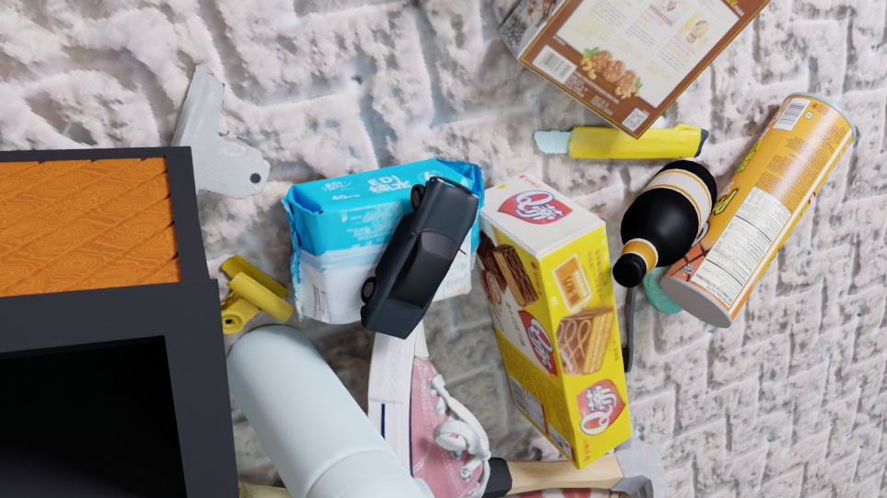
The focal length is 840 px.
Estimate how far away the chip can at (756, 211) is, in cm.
76.8
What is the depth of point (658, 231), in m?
0.646
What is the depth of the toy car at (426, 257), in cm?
54.9
